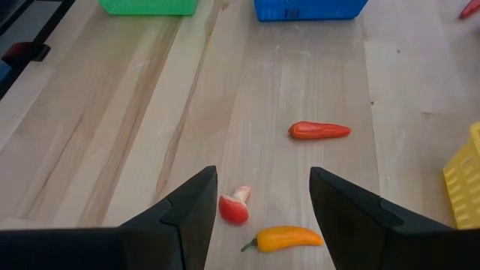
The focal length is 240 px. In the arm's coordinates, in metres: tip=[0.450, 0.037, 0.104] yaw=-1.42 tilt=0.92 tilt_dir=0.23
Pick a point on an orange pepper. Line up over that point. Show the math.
Orange pepper: pixel (289, 239)
Spot straight below the gripper: (265, 226)
Offset right in the image ≈ 0.018 m
Offset up in the image ≈ -0.011 m
Image right, in the arm's axes = (cos(yaw), sin(yaw)) = (cos(-1.42), sin(-1.42)) = (0.150, -0.989)
Image up, in the arm's axes = (-sin(yaw), cos(yaw)) = (0.989, 0.150)
Move = offset right · image right + offset up · image up = 0.018 · (0.150, -0.989) + (-0.011) · (0.989, 0.150) = (-0.008, -0.019) m
Goal = tip + move = (0.450, 0.037) + (-0.008, -0.019) = (0.442, 0.018) m
Length of the move = √((-0.008)² + (-0.019)²) = 0.021 m
Already lined up (within 0.02 m)? 0.021 ≥ 0.02, so no
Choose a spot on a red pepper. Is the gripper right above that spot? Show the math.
Red pepper: pixel (320, 130)
Spot straight below the gripper: (265, 226)
Offset right in the image ≈ 0.055 m
Offset up in the image ≈ 0.083 m
Image right, in the arm's axes = (cos(yaw), sin(yaw)) = (cos(-1.42), sin(-1.42)) = (0.150, -0.989)
Image up, in the arm's axes = (-sin(yaw), cos(yaw)) = (0.989, 0.150)
Move = offset right · image right + offset up · image up = 0.055 · (0.150, -0.989) + 0.083 · (0.989, 0.150) = (0.090, -0.042) m
Goal = tip + move = (0.450, 0.037) + (0.090, -0.042) = (0.540, -0.005) m
Length of the move = √(0.090² + (-0.042)²) = 0.099 m
Lined up (within 0.02 m)? 0.099 ≥ 0.02, so no
